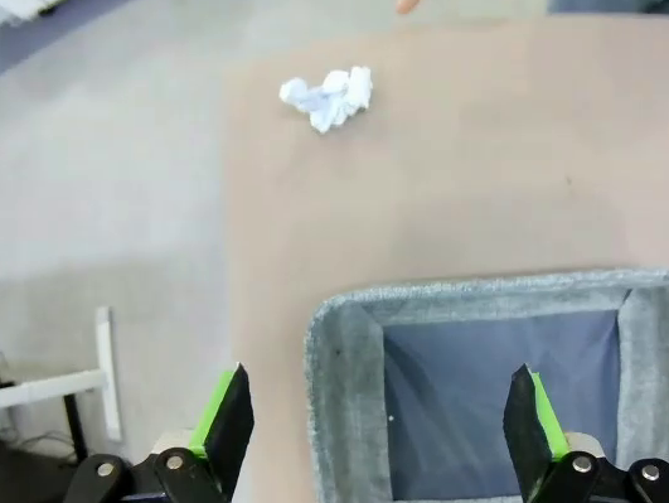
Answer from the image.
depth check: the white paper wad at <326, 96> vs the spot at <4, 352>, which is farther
the spot at <4, 352>
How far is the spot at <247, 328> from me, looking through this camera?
41.7 cm
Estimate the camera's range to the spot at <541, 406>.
10.8 cm
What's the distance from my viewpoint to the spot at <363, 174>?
40.4 cm
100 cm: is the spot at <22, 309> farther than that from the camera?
yes
